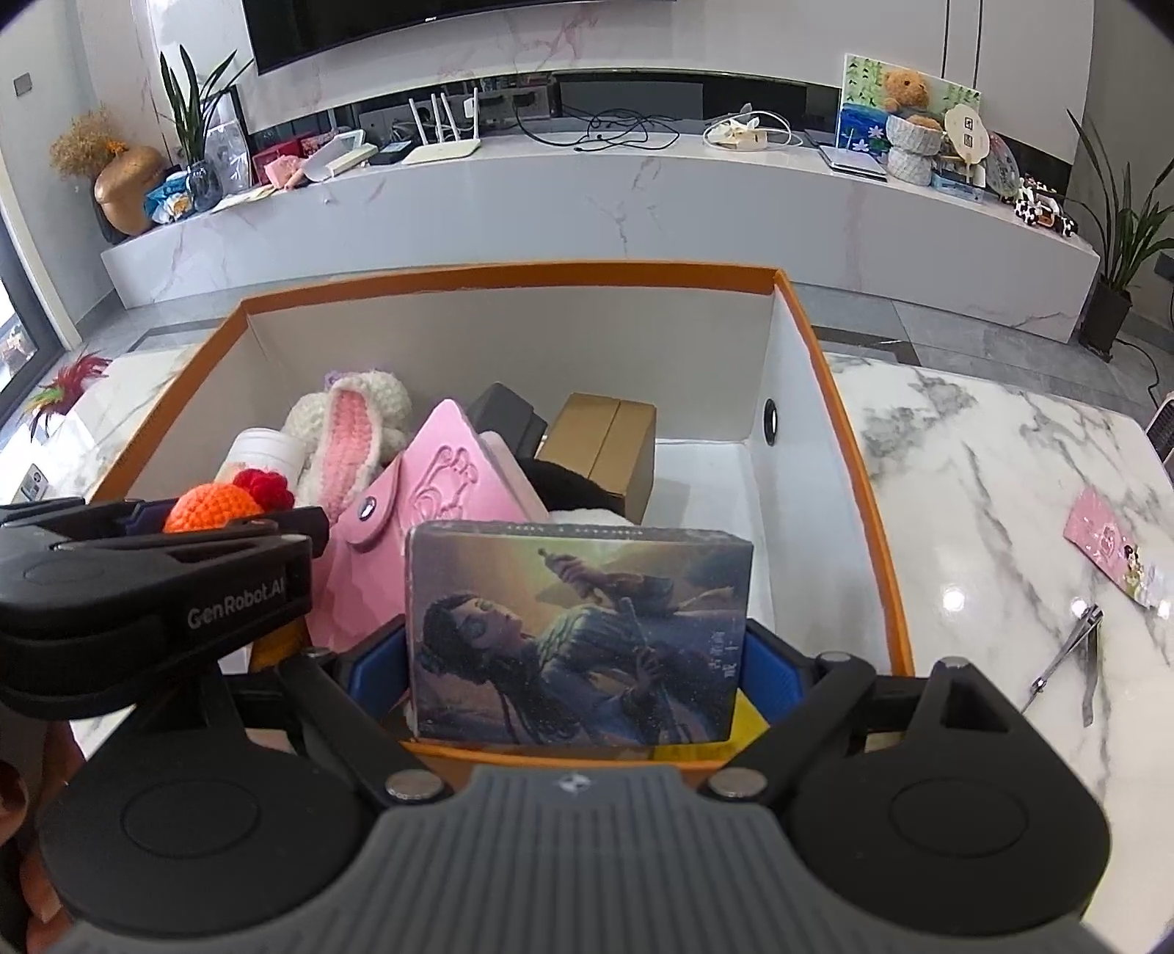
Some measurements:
**In the real world, how wide is the illustrated card box at (x=544, y=634)? Give it in centimeters.**
around 4.9 cm

**Compute the depth of the illustrated card box at (x=544, y=634) in camera coordinates. Give it in centimeters.**
around 11.6 cm

**Who's farther from the camera here, the pink wallet at (x=446, y=475) or the brown box at (x=605, y=439)?**
the brown box

